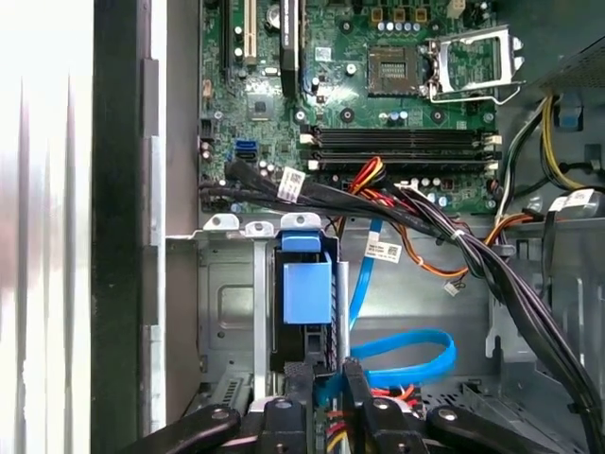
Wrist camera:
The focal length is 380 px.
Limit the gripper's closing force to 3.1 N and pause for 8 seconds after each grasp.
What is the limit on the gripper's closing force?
The gripper's closing force is limited to 3.1 N.
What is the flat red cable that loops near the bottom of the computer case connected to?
The flat cable looping near the bottom of the case is blue, not red, and its connections can't be made out clearly.
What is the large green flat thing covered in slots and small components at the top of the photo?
It is a computer motherboard.
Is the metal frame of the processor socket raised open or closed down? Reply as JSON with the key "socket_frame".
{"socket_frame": "open"}
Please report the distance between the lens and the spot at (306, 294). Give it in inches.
6.4 inches
